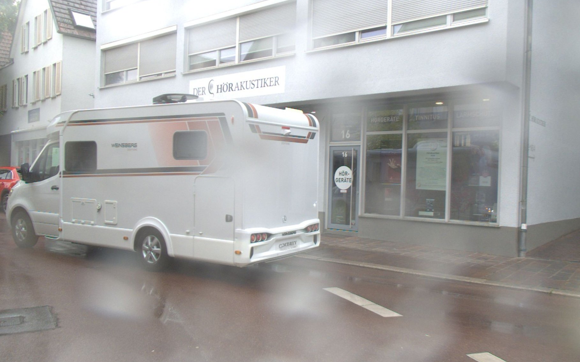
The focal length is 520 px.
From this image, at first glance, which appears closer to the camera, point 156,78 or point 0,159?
point 156,78

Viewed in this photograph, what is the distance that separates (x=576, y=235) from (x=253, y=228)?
35.0 feet

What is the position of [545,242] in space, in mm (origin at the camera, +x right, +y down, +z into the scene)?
(6168, 1425, 12323)

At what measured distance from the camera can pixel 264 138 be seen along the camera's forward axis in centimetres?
736

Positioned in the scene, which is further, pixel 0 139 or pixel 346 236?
pixel 0 139

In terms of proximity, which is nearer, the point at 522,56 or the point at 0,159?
the point at 522,56

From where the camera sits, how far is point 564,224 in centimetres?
1387

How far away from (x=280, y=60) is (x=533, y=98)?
20.9 feet

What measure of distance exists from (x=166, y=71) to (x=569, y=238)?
13.1m

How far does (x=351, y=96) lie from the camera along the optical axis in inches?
490

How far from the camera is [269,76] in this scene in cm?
1408

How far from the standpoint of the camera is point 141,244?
863cm

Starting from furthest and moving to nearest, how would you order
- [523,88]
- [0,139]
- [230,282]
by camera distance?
[0,139] > [523,88] > [230,282]

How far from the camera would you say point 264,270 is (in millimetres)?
7345

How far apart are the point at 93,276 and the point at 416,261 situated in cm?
592

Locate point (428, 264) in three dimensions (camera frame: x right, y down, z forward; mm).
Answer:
(2628, 1510, 9773)

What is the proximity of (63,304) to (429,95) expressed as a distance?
8638 mm

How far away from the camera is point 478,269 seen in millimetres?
9267

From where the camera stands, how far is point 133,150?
866 centimetres

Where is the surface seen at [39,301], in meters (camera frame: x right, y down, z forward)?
(-4.88, 2.24, 10.15)

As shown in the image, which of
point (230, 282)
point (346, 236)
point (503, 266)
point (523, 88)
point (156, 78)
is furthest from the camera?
point (156, 78)

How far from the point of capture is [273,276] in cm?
809

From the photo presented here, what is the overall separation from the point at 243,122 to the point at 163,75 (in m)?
11.0
